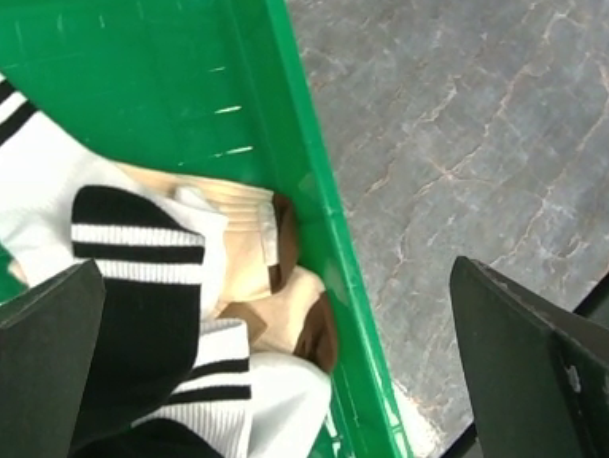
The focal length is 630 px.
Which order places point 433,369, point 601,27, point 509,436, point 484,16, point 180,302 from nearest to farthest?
point 509,436, point 180,302, point 433,369, point 484,16, point 601,27

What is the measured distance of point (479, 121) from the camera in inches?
17.95

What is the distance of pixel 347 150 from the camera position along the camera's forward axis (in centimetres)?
42.3

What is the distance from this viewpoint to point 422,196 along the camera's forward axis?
437 millimetres

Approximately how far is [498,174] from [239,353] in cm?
23.6

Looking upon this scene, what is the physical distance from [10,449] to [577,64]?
0.50 m

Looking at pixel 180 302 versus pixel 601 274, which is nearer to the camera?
pixel 180 302

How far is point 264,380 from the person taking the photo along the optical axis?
36.2 centimetres

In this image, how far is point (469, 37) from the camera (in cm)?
45.9

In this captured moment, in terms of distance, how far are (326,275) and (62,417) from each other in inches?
10.05

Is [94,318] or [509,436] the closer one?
[509,436]

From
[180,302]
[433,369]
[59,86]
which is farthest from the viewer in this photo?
[433,369]

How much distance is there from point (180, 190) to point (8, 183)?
0.10 m

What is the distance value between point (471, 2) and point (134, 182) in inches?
11.30

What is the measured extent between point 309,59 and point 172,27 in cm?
9.4

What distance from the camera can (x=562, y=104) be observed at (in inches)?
18.85

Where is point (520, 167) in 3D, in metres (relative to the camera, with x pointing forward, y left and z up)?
(0.463, -0.159, 0.046)

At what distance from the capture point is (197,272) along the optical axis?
31.3 centimetres

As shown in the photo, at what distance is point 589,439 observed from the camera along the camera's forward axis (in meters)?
0.09

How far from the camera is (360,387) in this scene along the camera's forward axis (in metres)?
0.37

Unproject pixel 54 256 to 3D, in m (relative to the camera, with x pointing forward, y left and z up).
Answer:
(0.314, 0.127, -0.014)

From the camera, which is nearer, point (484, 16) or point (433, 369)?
point (433, 369)

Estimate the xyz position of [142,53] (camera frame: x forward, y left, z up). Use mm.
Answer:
(383, 102, 111)
